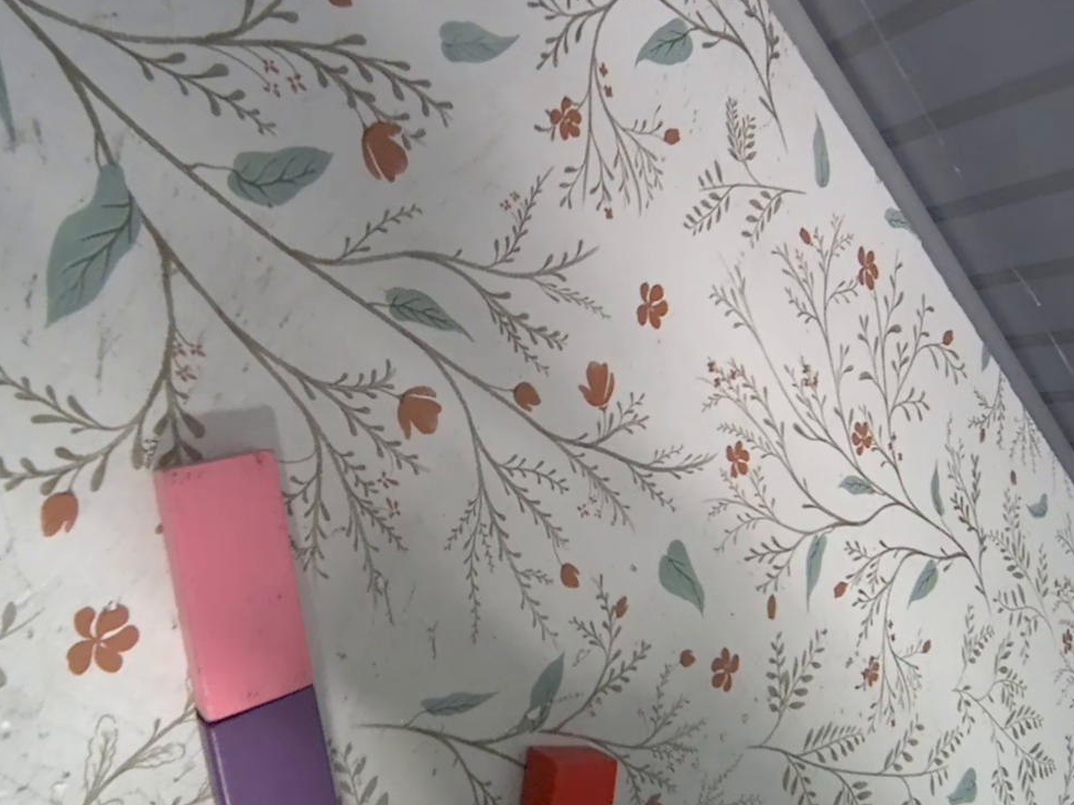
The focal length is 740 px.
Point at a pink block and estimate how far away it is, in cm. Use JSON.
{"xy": [223, 501], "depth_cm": 18.3}
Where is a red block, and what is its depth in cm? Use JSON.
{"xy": [567, 795], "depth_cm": 24.1}
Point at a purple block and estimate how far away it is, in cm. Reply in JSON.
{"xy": [267, 749], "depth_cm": 19.0}
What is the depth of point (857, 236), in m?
0.35
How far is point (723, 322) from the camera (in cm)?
30.2
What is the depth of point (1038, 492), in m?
0.45
